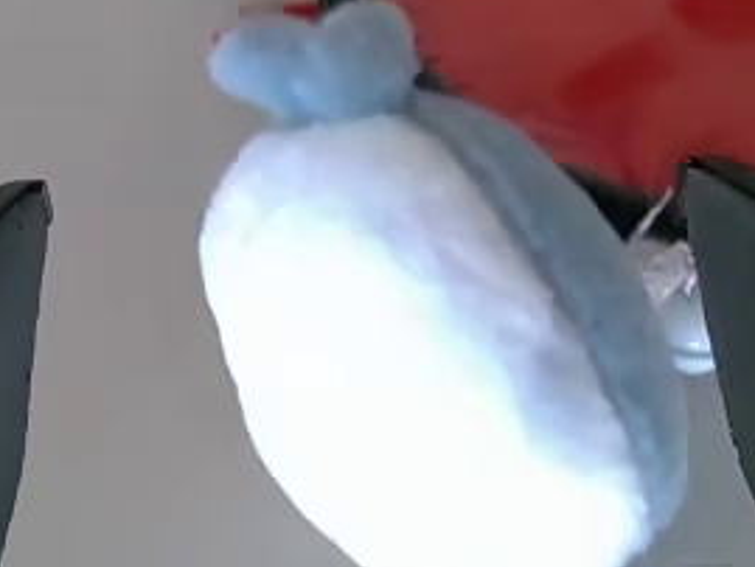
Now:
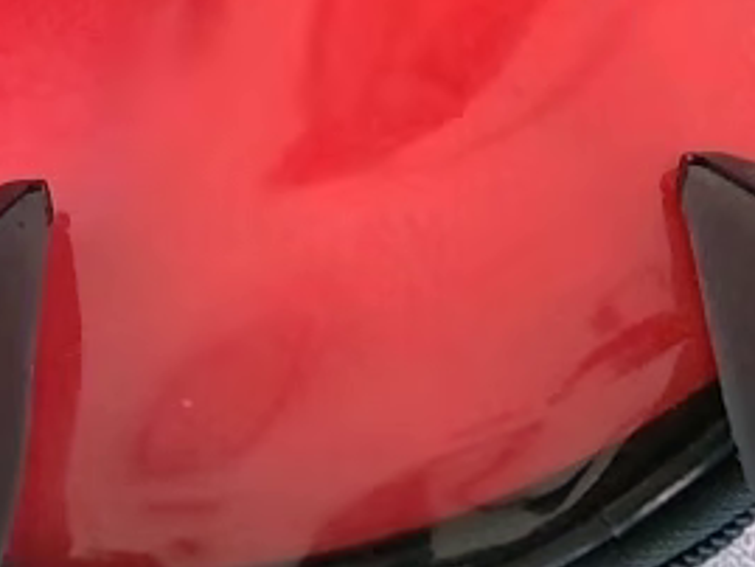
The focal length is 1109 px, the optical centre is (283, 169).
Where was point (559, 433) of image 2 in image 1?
out of view
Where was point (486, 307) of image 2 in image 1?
out of view
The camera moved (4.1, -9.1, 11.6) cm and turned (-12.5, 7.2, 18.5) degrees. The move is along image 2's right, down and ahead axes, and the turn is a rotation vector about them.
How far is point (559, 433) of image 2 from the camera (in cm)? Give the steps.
In image 1: out of view, so can't triangulate
Depth ≈ 12.2 cm
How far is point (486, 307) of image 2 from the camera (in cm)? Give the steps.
In image 1: out of view, so can't triangulate
Depth ≈ 12.7 cm
